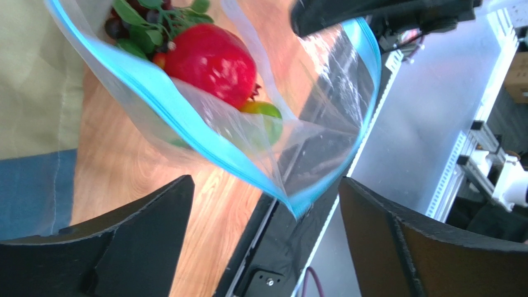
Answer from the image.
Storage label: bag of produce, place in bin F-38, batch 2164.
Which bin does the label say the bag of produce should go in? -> Bin F-38
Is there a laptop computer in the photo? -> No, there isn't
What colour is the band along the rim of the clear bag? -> The band along the rim is light blue.
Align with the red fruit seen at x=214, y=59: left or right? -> left
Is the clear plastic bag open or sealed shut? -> Open
